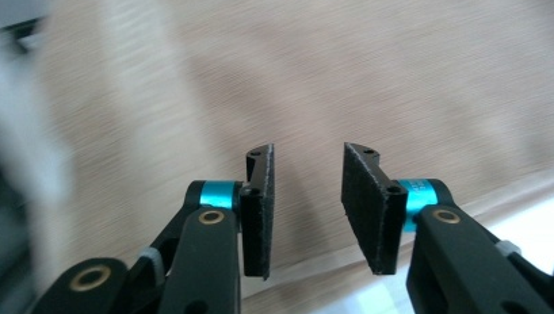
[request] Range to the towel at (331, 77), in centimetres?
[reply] 19.6
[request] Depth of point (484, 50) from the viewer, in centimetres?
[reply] 19.4
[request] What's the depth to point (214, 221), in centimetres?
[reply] 6.9
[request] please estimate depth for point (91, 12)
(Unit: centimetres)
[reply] 24.5
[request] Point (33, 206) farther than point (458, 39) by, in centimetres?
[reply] 5.7
